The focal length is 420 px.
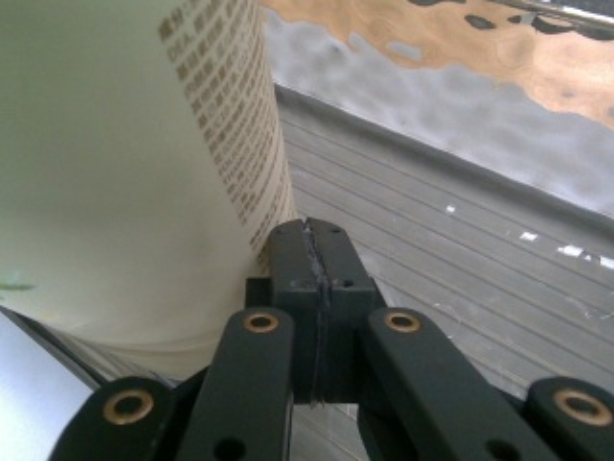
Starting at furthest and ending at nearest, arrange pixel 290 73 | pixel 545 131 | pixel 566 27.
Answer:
1. pixel 290 73
2. pixel 545 131
3. pixel 566 27

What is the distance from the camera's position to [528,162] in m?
0.178

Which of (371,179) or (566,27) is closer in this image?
(566,27)

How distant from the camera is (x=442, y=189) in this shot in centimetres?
18.8

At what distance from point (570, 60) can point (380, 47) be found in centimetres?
6.5

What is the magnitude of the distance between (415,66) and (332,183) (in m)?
0.058

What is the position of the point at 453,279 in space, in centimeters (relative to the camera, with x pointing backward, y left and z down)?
(-16.9, -5.7, 1.9)

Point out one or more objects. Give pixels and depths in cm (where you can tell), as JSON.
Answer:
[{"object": "ribbed tray floor", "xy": [476, 279], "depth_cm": 16.9}, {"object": "green bottle", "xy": [54, 164]}]

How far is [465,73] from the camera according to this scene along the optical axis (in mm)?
160

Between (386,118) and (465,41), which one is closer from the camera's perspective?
(465,41)

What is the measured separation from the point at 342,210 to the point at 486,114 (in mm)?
68

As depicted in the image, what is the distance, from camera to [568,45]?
5.29 inches

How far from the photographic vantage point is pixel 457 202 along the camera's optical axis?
0.605 ft

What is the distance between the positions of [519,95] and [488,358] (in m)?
0.095

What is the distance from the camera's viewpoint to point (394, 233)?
0.589ft

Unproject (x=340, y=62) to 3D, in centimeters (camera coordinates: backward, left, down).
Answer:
(-18.9, -1.5, -7.5)

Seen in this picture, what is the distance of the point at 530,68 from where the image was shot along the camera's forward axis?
0.146 meters

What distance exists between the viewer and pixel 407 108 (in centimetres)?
18.9
